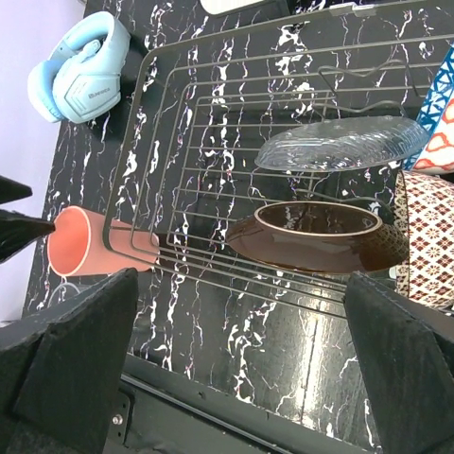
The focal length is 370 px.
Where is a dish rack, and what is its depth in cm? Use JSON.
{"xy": [210, 101], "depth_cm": 53.6}
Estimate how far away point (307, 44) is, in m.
0.463
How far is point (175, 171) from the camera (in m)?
0.552
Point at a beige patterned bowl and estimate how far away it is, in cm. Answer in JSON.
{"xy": [451, 232], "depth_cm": 24.1}
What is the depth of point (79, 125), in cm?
70.5
